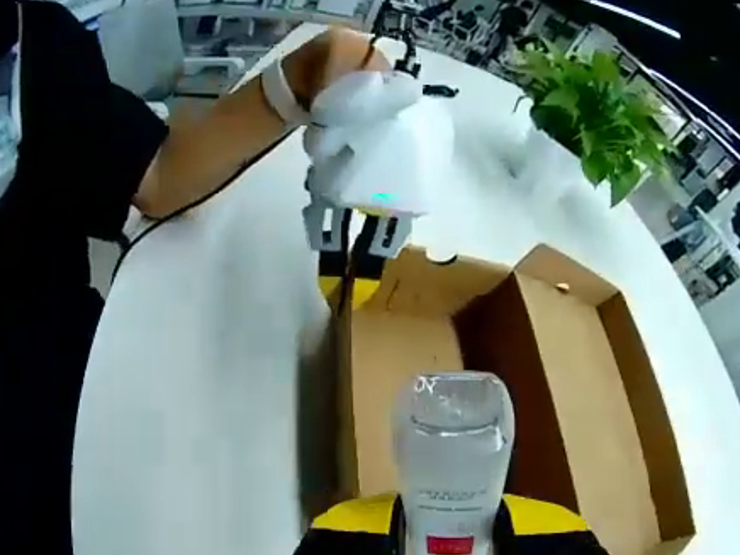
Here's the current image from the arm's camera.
Q1. The point at (x=630, y=526) to the point at (x=287, y=406), how far, in meters? Just the number.
A1. 0.316

Q2. Which has the larger depth value, the point at (x=545, y=106) or the point at (x=630, y=526)?
A2. point at (x=545, y=106)

Q3. Tell me the distance from the camera to the point at (x=304, y=48). (in meters) Just the number.
A3. 0.232

Q4. For this image, determine the depth of the point at (x=287, y=406). (in meters) Just the number.
A4. 0.278

Q5. Guess how far the point at (x=155, y=474) is from the lens. (in meters) Just the number.
A5. 0.209

Q6. How far from the camera would you say the point at (x=647, y=216) is, in meters? Just the number.
A6. 3.059

Q7. Range to the point at (x=708, y=201), in meters? Just the number.
A7. 3.091

Q8. How far is the point at (x=545, y=106) away from the point at (x=708, y=201), in meters? Just the number.
A8. 4.871

